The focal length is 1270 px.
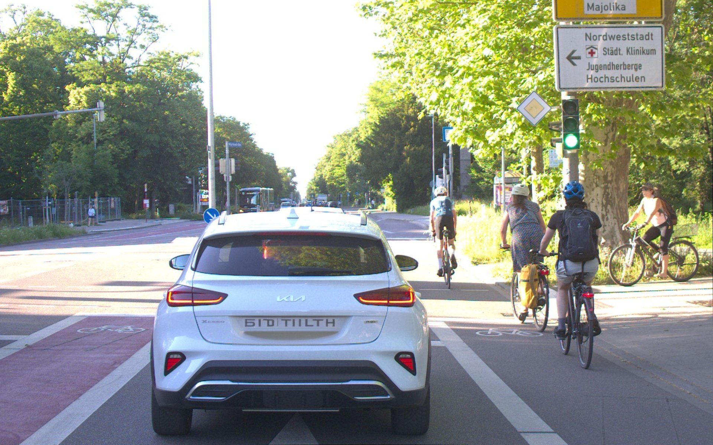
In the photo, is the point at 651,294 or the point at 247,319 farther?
the point at 651,294

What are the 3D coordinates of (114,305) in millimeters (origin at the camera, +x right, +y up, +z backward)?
(-3539, -1288, -18784)

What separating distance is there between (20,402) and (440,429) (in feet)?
11.5

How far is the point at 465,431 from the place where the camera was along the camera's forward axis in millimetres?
8738

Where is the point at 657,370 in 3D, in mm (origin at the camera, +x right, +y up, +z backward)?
(2868, -1433, -12038)

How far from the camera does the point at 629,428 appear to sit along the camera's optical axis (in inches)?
353

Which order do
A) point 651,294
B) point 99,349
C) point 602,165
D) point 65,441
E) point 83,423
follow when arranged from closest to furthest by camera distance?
1. point 65,441
2. point 83,423
3. point 99,349
4. point 651,294
5. point 602,165

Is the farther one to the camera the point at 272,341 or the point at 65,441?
the point at 65,441

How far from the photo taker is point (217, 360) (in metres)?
7.53

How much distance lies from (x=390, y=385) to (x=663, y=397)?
12.2 feet

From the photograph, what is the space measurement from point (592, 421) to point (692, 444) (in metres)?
0.99

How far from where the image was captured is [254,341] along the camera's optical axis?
24.2 ft

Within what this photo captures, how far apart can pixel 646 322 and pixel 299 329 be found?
30.7 ft

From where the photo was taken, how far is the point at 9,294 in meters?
20.6

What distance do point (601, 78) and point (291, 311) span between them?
13748mm

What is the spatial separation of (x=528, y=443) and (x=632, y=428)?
106cm

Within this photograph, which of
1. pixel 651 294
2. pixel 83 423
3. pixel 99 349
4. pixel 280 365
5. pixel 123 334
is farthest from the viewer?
pixel 651 294

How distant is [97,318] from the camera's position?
16917 millimetres

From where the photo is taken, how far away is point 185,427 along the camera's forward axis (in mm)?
7623

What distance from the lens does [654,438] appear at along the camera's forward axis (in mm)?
8556

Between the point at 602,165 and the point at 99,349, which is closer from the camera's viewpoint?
the point at 99,349

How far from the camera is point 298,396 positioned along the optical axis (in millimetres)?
7472

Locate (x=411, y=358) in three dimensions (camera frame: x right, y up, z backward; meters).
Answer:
(0.34, -0.84, -7.63)
